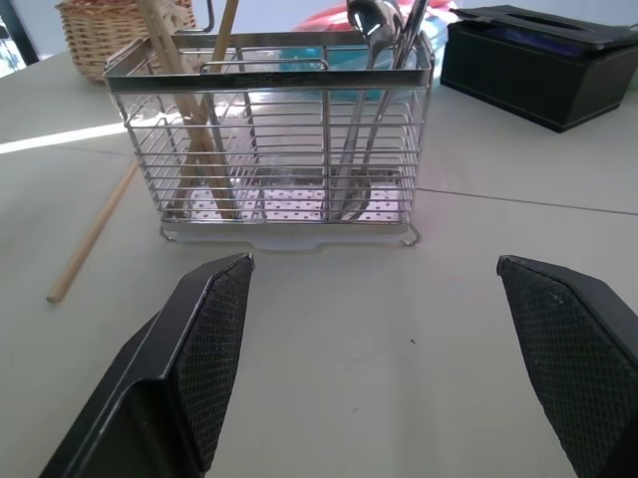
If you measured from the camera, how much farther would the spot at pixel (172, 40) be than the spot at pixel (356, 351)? About 4.6 cm.
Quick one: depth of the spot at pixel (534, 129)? Roughly 46.1 cm.
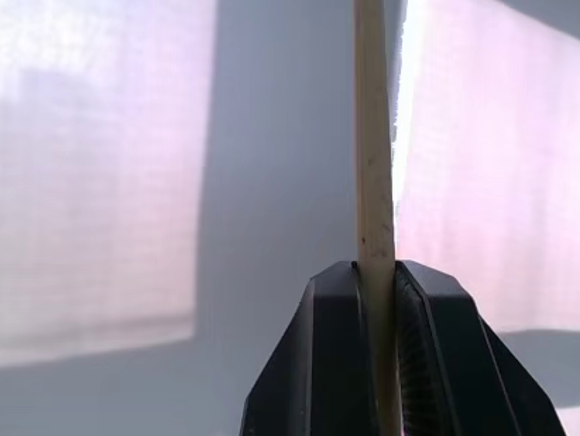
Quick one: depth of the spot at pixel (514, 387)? Roughly 6.6 cm.
